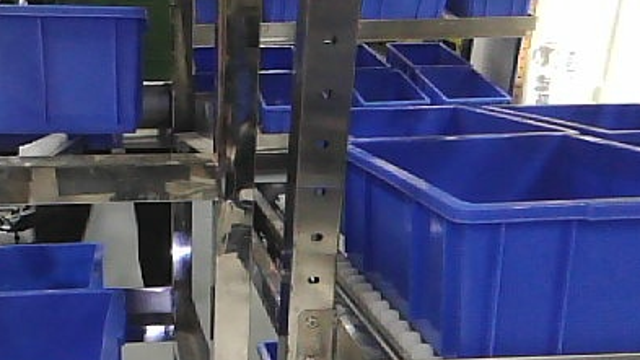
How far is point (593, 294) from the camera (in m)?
0.76
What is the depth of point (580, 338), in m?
0.78
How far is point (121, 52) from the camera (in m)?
1.12
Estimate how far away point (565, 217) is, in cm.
72.7
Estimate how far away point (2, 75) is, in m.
1.11
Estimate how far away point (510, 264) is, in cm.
74.8
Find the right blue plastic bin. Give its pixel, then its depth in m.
(518, 243), 0.741 m
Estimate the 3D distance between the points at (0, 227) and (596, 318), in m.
2.67
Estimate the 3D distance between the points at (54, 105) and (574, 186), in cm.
74.5
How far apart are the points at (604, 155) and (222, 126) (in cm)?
59.9
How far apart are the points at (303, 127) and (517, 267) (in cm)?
24.1
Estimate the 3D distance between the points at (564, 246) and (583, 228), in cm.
2.3
